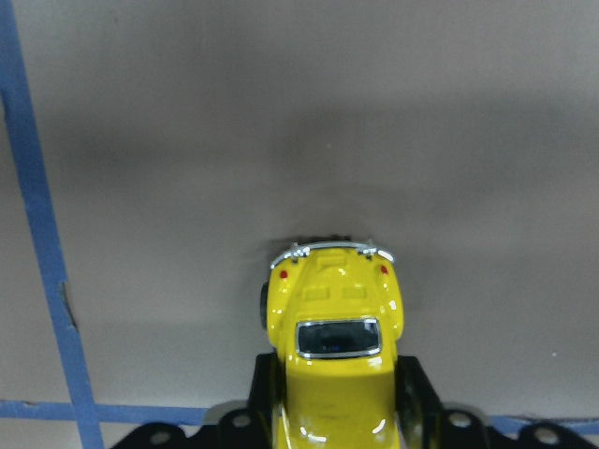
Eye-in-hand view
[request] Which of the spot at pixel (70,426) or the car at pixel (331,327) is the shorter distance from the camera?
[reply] car at pixel (331,327)
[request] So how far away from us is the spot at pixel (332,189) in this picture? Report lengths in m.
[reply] 0.146
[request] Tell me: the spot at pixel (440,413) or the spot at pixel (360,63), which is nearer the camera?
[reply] spot at pixel (440,413)
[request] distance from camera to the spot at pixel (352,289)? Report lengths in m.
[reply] 0.140
